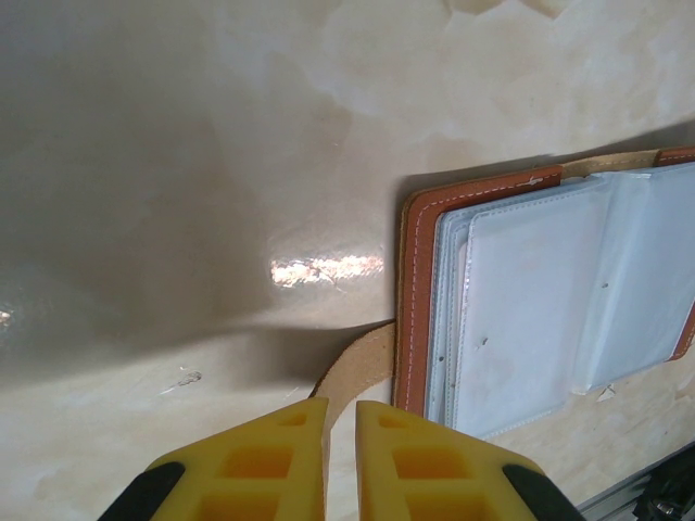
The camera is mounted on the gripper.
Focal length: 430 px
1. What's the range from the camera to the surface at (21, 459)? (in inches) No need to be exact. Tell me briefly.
Around 4 inches.
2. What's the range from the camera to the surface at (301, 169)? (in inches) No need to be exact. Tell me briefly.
Around 4 inches.
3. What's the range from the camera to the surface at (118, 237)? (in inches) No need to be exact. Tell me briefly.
Around 3 inches.
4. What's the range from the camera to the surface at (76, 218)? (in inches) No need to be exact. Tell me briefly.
Around 3 inches.
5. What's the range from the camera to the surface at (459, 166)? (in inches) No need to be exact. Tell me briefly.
Around 5 inches.
